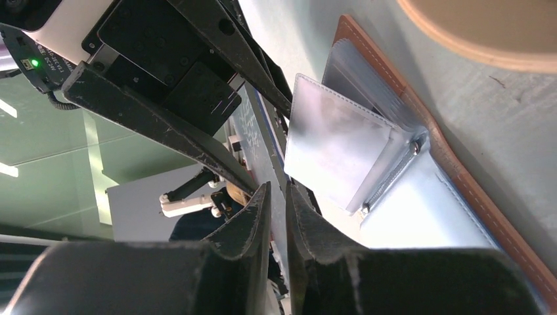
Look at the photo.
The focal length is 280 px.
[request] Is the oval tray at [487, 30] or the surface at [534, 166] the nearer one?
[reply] The oval tray at [487, 30].
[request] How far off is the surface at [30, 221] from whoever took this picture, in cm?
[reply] 215.5 centimeters.
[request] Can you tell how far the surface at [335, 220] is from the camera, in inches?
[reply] 10.2 inches.
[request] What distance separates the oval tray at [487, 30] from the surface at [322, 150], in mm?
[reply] 114 millimeters.
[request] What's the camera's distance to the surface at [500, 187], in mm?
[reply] 94 millimeters.
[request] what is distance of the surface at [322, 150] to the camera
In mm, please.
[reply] 158 millimeters.
